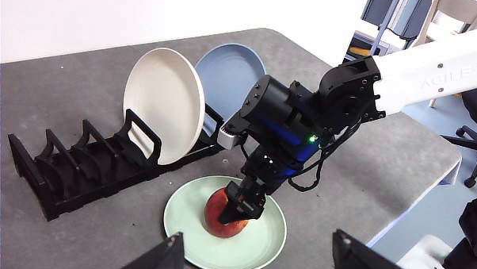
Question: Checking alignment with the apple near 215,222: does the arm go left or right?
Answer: left

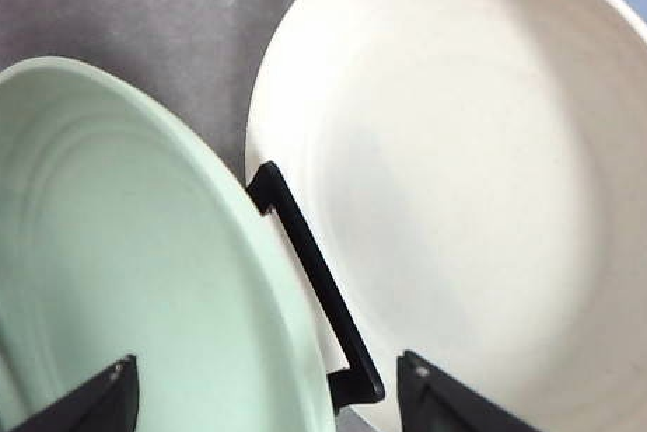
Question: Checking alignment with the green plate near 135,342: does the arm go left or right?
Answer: left

